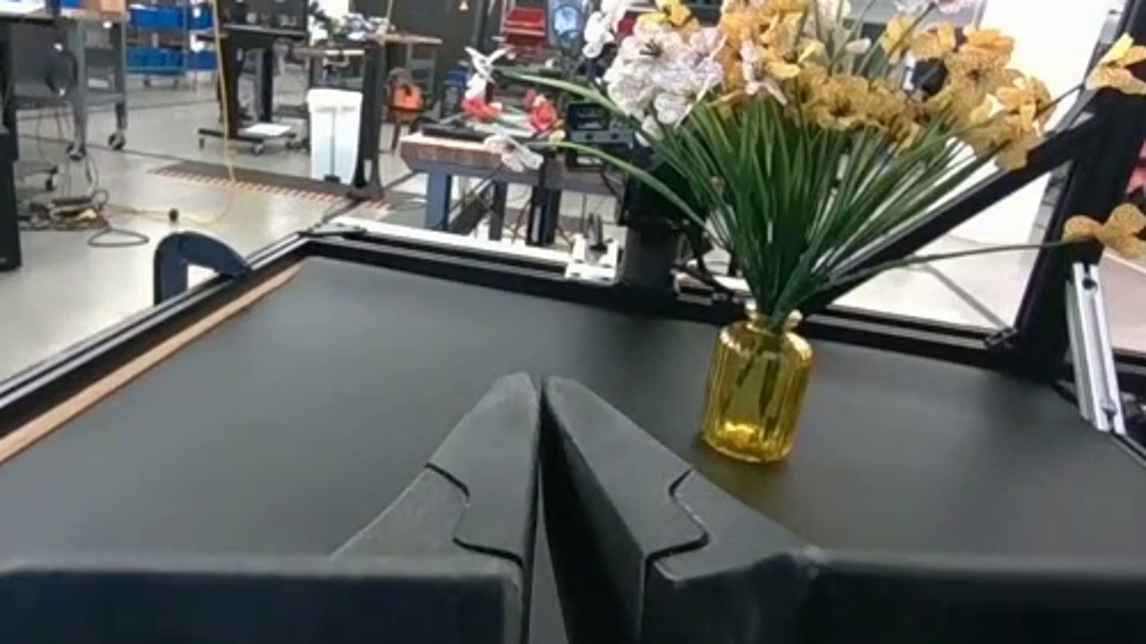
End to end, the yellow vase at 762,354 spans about 92mm.
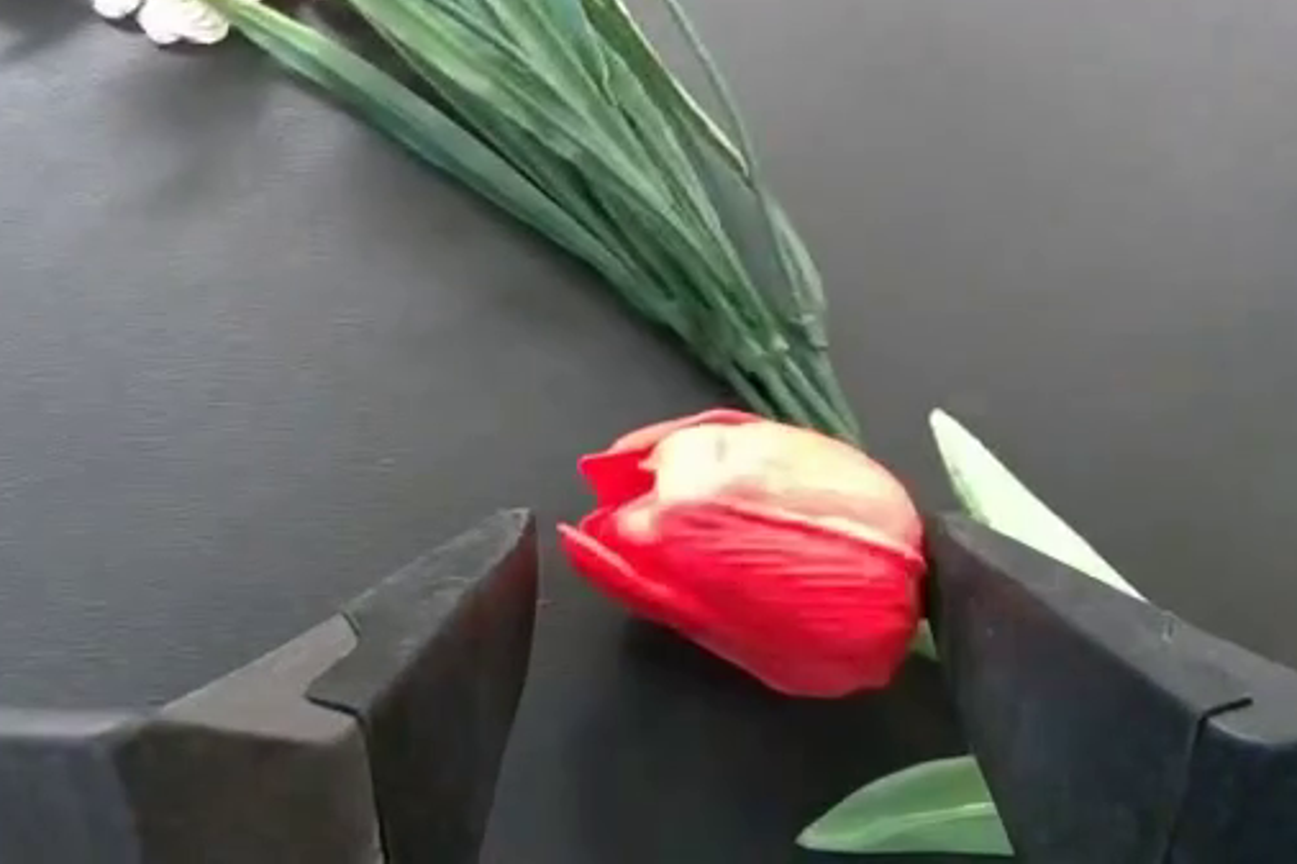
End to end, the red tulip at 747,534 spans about 46mm.
